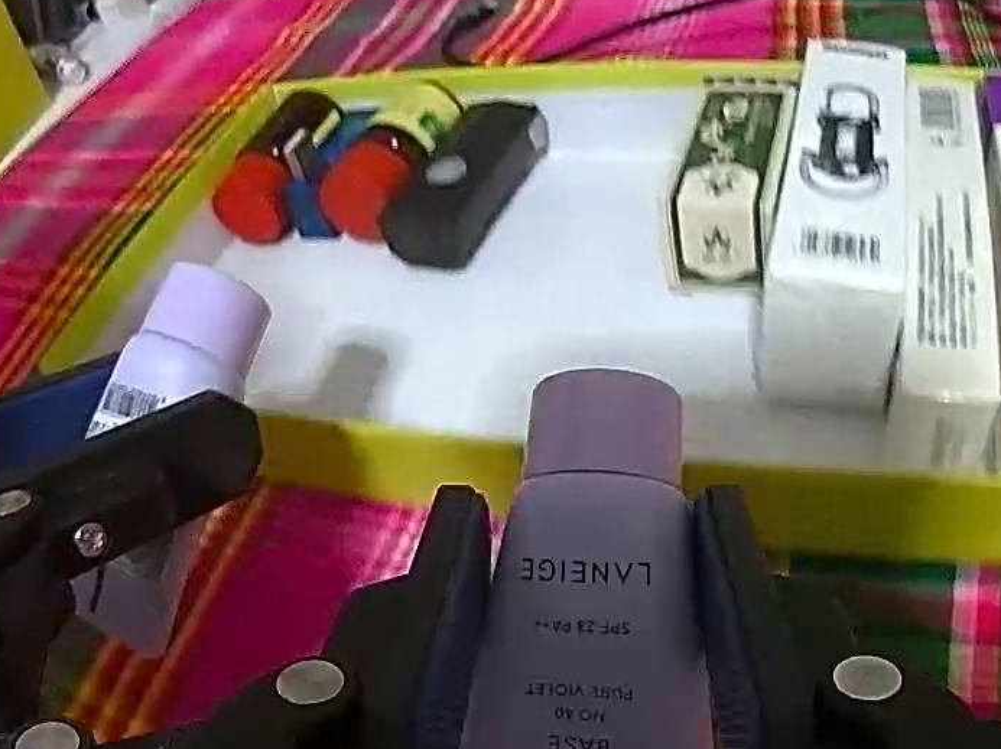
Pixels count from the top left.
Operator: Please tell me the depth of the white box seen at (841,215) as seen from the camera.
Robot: 19.4cm
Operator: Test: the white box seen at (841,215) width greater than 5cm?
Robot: no
